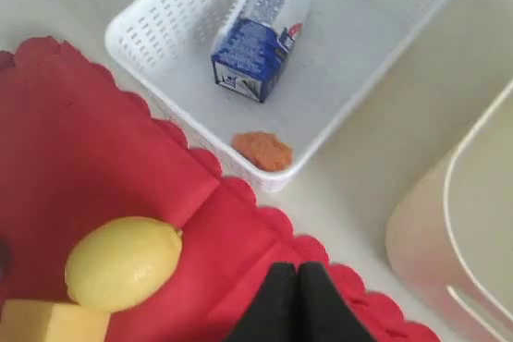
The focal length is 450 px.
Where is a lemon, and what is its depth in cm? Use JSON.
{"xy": [126, 260], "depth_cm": 28.1}
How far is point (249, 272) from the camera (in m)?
0.327
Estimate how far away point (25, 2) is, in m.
0.385
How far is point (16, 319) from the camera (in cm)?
30.0
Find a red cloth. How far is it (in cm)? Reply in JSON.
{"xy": [87, 159], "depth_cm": 33.9}
